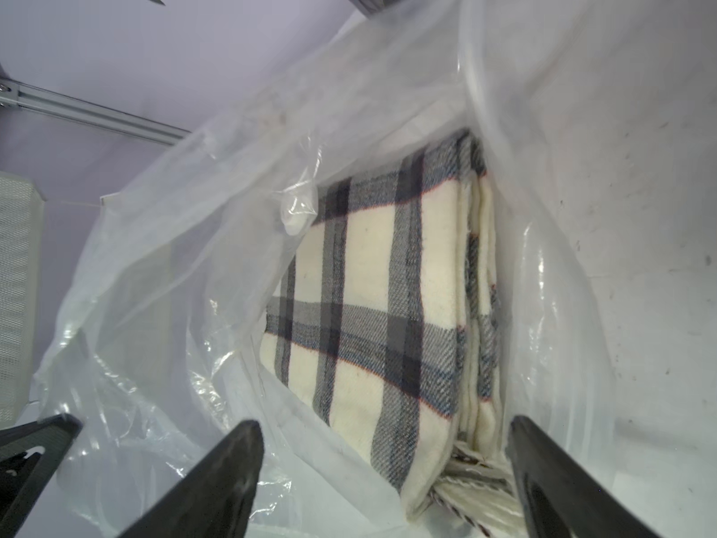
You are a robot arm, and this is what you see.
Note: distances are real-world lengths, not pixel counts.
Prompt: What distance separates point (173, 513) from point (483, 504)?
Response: ~17.2 centimetres

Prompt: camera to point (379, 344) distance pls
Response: It's about 25.3 centimetres away.

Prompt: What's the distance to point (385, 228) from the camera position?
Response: I'd say 25.3 centimetres.

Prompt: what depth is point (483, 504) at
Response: About 17.0 centimetres from the camera.

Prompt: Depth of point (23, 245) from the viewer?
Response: Around 48.2 centimetres.

